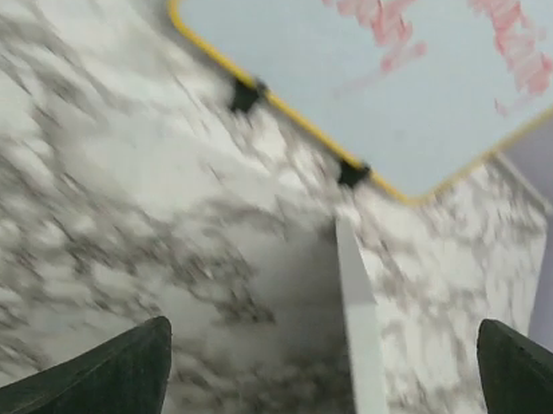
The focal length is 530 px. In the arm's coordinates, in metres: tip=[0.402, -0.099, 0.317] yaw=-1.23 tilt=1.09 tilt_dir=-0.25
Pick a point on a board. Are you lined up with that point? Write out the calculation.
Board: at (415, 51)
Spot straight below the gripper: (12, 279)
Gap right in the image ≈ 0.285 m
Gap up in the image ≈ 0.192 m
Image right, in the arm's axes = (cos(yaw), sin(yaw)) = (cos(-1.23), sin(-1.23)) = (0.334, -0.942)
Image up, in the arm's axes = (-sin(yaw), cos(yaw)) = (0.942, 0.334)
Move = gap right × image right + gap up × image up = 0.285 × (0.334, -0.942) + 0.192 × (0.942, 0.334) = (0.276, -0.204) m
New position = tip + move = (0.402, -0.099) + (0.276, -0.204) = (0.678, -0.303) m
Length of the move = √(0.276² + (-0.204)²) = 0.343 m
Lined up (within 0.02 m)? 0.343 ≥ 0.02, so no
